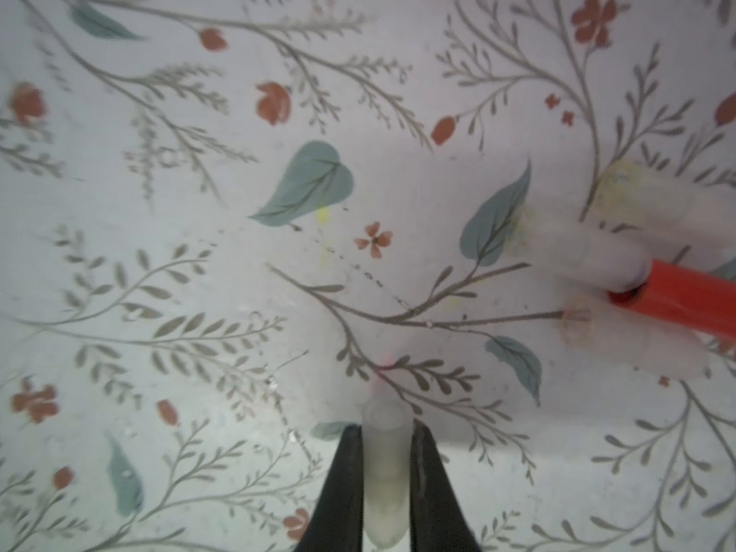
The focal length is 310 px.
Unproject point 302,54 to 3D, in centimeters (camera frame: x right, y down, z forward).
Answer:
(-1.9, -6.2, 9.2)

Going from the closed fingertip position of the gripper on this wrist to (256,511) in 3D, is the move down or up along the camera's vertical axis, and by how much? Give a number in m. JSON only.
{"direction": "down", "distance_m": 0.033}

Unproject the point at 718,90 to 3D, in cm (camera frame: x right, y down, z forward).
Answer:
(10.4, -5.1, 8.3)

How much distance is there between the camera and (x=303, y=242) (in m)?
0.10

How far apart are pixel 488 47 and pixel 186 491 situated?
0.17m

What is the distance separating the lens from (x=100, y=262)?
0.357 feet

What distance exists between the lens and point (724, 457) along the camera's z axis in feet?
0.33

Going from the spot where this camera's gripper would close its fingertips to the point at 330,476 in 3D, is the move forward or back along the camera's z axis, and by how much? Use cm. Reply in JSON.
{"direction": "back", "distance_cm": 2.1}

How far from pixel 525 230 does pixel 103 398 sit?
0.507 ft

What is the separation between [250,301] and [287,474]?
61mm

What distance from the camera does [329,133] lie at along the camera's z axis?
95 mm

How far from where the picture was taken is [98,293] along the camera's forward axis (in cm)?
11.1

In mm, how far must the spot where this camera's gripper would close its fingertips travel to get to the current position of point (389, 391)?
16

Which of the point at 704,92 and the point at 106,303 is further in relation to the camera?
the point at 106,303

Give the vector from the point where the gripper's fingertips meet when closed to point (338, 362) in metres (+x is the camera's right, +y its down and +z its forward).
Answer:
(-0.015, -0.021, 0.011)

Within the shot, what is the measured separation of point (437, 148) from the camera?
3.65 inches

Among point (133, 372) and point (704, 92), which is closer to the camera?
point (704, 92)

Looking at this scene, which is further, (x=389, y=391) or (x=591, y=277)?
(x=389, y=391)

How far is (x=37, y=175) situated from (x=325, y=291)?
0.10 meters

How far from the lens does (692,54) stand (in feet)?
0.27

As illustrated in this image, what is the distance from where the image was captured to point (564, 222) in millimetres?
90

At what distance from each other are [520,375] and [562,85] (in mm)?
86

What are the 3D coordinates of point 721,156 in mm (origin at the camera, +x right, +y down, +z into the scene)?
(107, -34, 85)

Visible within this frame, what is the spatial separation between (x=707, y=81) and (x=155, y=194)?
6.76 inches

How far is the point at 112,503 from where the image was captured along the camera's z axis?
12.4cm
